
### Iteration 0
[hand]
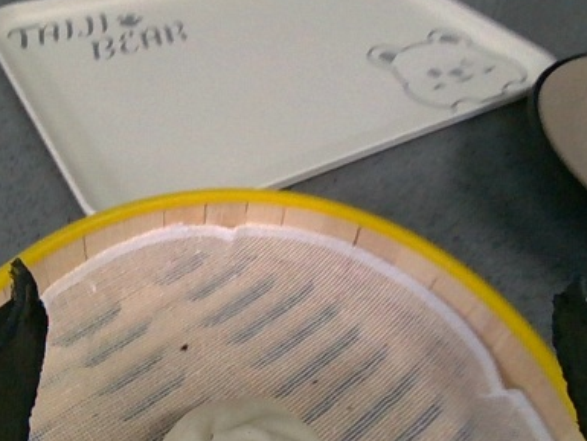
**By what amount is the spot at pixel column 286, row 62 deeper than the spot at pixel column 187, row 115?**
0.068 m

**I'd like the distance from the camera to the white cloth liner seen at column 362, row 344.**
0.255 m

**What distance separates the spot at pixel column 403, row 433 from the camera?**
0.232 m


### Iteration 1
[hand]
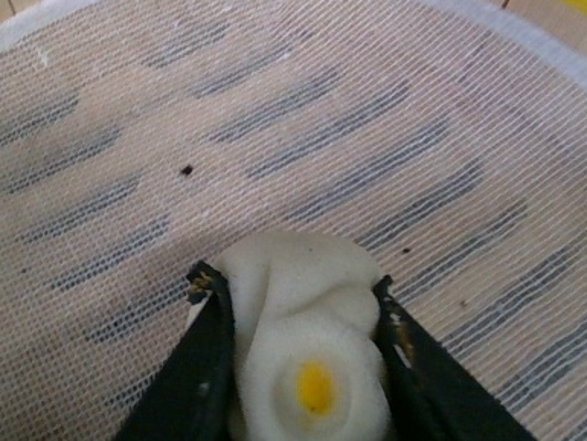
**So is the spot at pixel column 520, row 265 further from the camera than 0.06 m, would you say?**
yes

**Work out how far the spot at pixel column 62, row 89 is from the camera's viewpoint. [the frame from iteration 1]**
0.139 m

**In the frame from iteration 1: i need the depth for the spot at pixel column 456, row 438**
0.069 m

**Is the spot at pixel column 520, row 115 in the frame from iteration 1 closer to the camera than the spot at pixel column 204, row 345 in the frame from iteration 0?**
yes

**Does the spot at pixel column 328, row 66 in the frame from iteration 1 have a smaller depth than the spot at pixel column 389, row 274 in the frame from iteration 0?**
yes

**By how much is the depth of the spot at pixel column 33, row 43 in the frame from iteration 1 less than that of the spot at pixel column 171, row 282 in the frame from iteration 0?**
0.123 m

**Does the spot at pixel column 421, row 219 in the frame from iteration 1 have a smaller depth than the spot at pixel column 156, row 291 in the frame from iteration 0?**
yes

